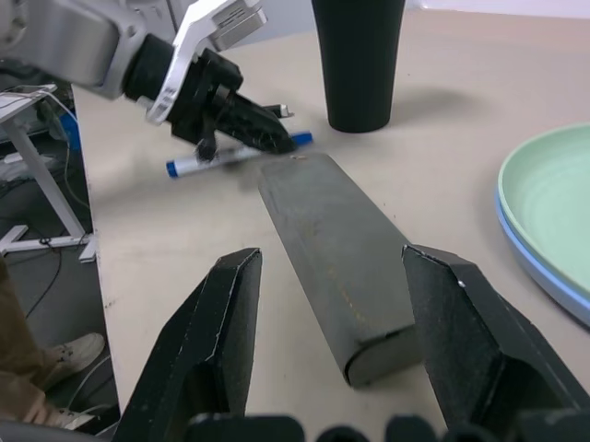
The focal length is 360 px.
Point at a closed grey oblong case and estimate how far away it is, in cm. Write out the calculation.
Position in the image: (334, 256)
Opposite edges: (300, 282), (403, 236)
Apparent size = sqrt((403 - 300)**2 + (282 - 236)**2) = 113 px
Real size ~ 5.6 cm
Depth = focal length * real size / apparent size = 360 * 5.6 / 113 = 17.8 cm
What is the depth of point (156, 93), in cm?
25.4
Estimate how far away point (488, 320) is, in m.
0.07
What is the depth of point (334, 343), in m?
0.14
